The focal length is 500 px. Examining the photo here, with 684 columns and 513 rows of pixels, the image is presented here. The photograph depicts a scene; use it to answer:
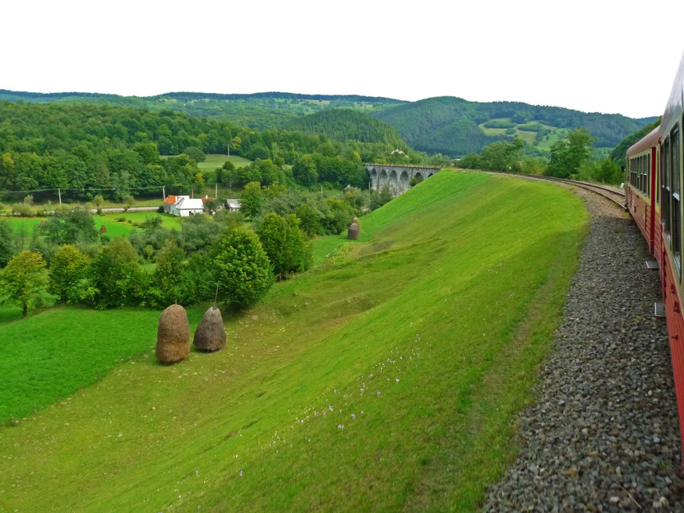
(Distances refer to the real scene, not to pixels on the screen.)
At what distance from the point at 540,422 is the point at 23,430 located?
2613 centimetres

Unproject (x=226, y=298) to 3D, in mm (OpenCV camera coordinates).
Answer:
(-9963, 3668, 43031)

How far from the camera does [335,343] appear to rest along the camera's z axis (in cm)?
3088

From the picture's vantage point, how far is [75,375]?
32.1m

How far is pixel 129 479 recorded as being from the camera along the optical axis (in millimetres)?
19844

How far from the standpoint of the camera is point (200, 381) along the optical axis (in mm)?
31234

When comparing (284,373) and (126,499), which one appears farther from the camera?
(284,373)

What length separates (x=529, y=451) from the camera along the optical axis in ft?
34.0

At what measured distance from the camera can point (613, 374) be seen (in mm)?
12094

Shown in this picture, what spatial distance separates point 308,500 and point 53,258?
50.1 m

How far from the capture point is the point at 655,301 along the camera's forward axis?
1569 centimetres

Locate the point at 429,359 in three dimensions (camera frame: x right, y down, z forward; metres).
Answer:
(3.22, 3.79, 18.27)

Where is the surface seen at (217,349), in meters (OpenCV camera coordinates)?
(-9.01, 6.69, 36.00)

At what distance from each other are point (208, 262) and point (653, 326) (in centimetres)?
4005

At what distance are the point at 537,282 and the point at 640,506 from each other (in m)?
14.8

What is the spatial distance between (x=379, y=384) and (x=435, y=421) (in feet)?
15.6

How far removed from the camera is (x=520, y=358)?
596 inches

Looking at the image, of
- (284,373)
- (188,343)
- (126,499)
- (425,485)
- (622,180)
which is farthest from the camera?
(622,180)

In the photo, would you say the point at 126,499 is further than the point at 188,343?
No

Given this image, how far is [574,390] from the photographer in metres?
12.0

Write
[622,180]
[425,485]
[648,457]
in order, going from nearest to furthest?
[648,457] → [425,485] → [622,180]

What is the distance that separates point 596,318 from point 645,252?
24.9 feet

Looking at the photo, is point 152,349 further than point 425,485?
Yes
